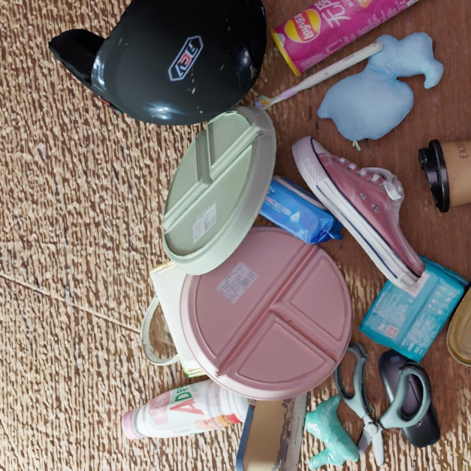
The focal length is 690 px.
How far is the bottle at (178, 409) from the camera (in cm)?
95.2
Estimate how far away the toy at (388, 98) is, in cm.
89.0
